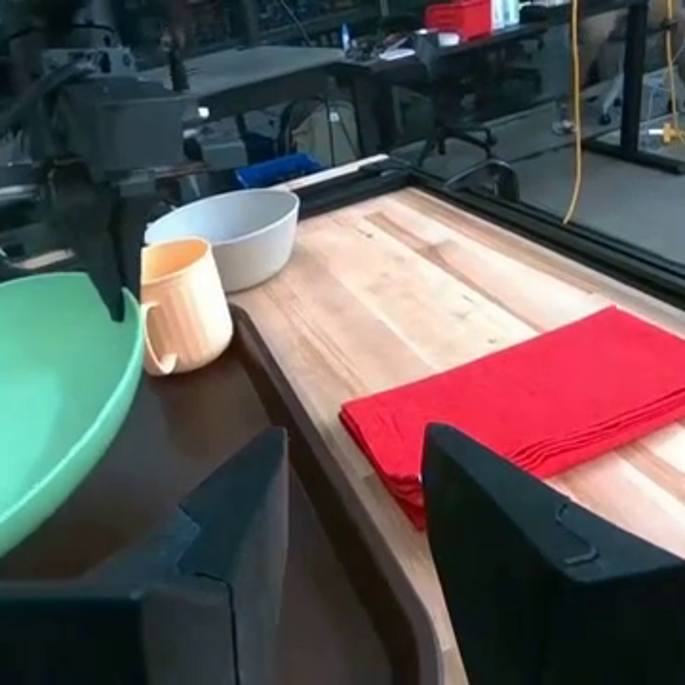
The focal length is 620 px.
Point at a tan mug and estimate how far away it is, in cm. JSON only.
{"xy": [187, 313], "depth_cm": 47.8}
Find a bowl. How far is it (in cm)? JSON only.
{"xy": [250, 255], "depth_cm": 60.6}
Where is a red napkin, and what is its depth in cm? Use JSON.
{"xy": [600, 381], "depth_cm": 38.5}
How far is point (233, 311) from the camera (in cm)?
55.0
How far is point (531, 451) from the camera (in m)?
0.343
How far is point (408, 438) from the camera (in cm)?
37.4
